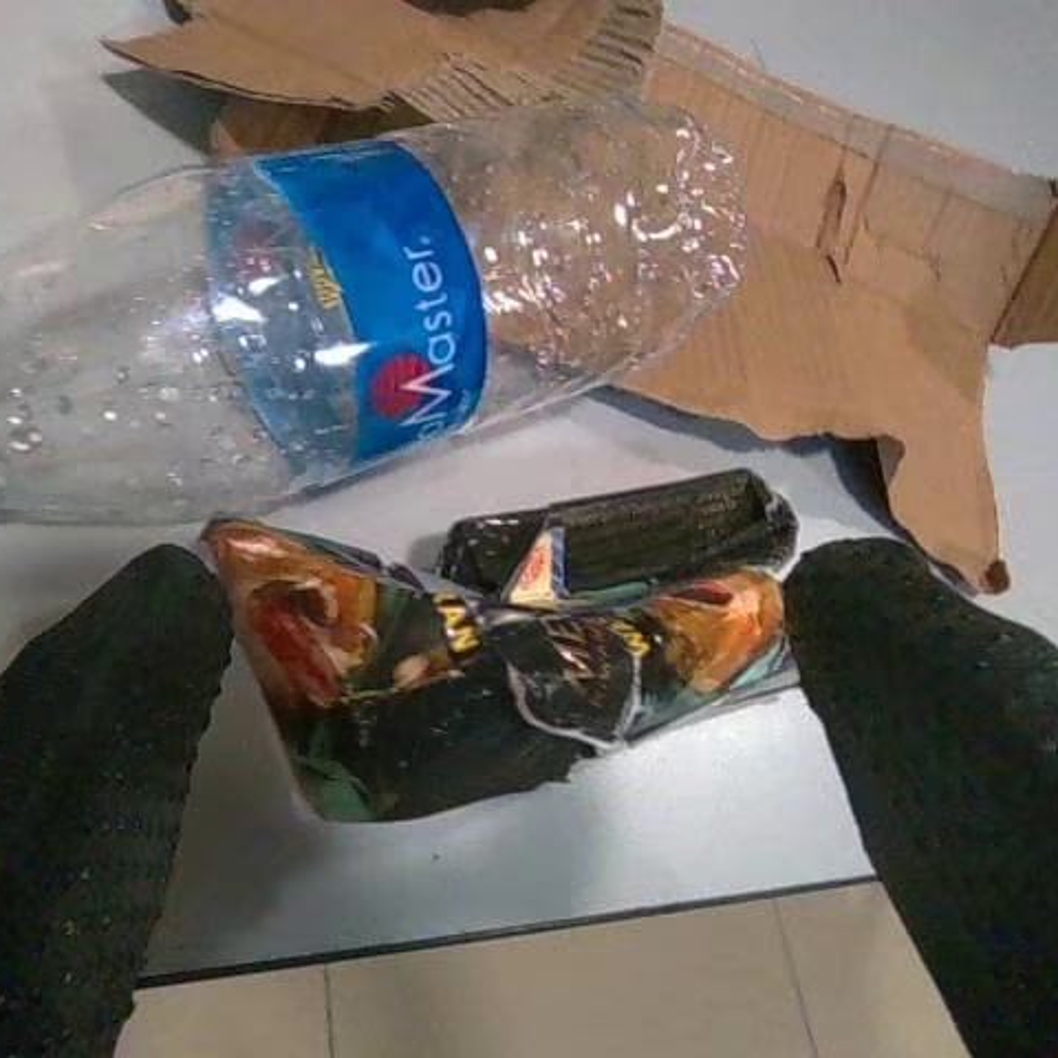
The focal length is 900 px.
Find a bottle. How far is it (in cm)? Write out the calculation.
Location: (221, 342)
Edge pixels: (193, 167), (308, 486)
Apparent span = √((308 - 193)² + (486 - 167)²) = 339 px
Real span ≈ 5.1 cm
Depth = focal length × real span / apparent span = 900 × 5.1 / 339 = 13.5 cm
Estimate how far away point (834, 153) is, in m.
0.279
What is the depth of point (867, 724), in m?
0.083
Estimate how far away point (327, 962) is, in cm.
12.7
